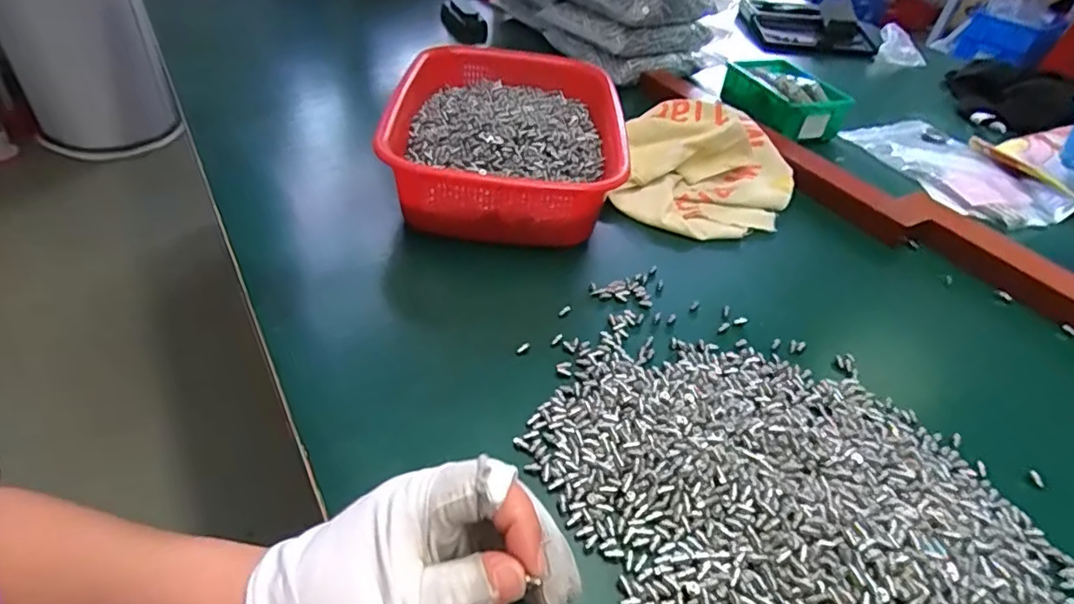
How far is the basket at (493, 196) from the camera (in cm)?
56.4
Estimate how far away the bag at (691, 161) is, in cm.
59.2
